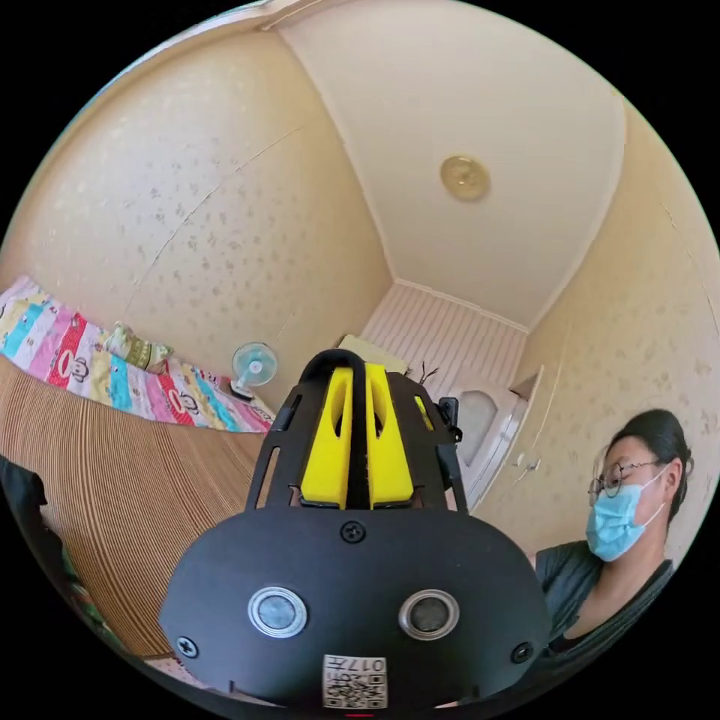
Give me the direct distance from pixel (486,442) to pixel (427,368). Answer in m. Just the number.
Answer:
1.13
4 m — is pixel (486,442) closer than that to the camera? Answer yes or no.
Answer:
Yes.
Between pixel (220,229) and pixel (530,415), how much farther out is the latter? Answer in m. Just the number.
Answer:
0.26
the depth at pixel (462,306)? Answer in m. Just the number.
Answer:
2.73
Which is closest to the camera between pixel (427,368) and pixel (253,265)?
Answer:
pixel (253,265)
